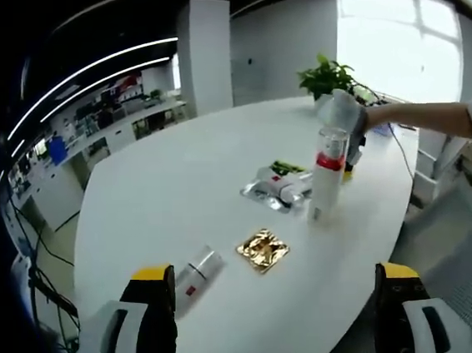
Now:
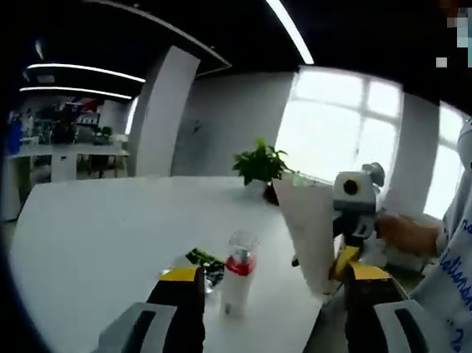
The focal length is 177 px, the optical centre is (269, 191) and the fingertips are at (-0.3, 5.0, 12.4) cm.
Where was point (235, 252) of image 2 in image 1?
[325, 146]
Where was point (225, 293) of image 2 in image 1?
[313, 198]
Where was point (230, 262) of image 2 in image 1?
[321, 157]
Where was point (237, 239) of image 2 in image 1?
[326, 131]
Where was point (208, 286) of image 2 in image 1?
[294, 194]
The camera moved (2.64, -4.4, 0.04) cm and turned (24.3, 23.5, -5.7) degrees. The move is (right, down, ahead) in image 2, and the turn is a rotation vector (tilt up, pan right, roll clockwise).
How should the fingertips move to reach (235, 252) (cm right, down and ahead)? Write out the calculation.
Match in image 1: (325, 146)
Lens distortion: too large to triangulate
Depth ≈ 23.1 cm
Right of the camera ≈ -4.7 cm
Down from the camera ≈ 8.4 cm
Offset = (right, down, depth) - fingertips = (-4.7, 8.4, 23.1) - (-0.3, 5.0, 12.4) = (-4.4, 3.4, 10.7) cm
Between the fingers? no
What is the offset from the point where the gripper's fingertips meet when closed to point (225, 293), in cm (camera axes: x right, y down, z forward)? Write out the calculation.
Match in image 1: (313, 198)
Lens distortion: too large to triangulate
Depth ≈ 24.3 cm
Right of the camera ≈ -7.0 cm
Down from the camera ≈ 16.3 cm
Offset = (right, down, depth) - fingertips = (-7.0, 16.3, 24.3) - (-0.3, 5.0, 12.4) = (-6.7, 11.3, 11.9) cm
Between the fingers? no
